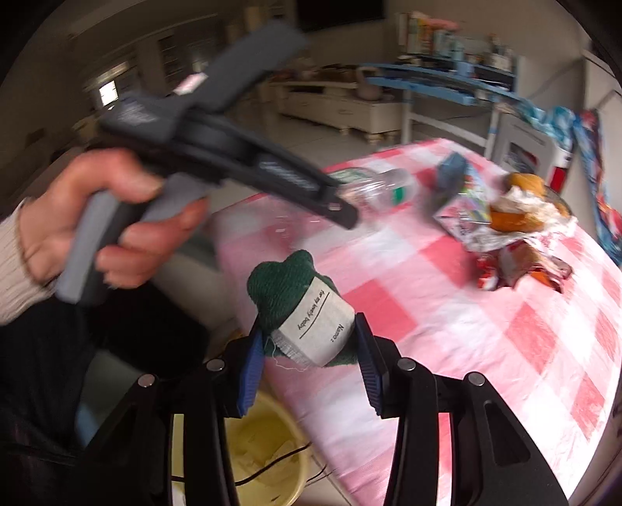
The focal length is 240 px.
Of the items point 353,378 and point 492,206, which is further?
point 492,206

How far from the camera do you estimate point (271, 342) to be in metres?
0.109

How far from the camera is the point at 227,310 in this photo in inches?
22.97

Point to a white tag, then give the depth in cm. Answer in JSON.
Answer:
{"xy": [303, 307], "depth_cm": 11.0}

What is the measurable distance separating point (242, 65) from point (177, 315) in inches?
14.39

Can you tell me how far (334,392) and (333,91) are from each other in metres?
1.954

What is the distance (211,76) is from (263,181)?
0.193ft

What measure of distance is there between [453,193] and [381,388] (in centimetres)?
22.0

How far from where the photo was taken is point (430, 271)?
19.7 centimetres

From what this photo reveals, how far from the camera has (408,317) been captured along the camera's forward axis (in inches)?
6.65

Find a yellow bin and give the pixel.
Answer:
[268,459]

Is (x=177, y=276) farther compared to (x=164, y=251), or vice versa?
(x=177, y=276)

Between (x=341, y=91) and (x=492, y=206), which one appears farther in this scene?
(x=341, y=91)

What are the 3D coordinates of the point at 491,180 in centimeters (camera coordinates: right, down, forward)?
(30.3, -13.6, 29.9)

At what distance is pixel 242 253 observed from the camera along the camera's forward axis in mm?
229

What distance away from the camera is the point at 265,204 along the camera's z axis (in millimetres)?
284

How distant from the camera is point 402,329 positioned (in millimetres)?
163

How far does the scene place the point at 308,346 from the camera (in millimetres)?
106

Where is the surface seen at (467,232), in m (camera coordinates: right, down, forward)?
(0.161, -0.030, 0.209)
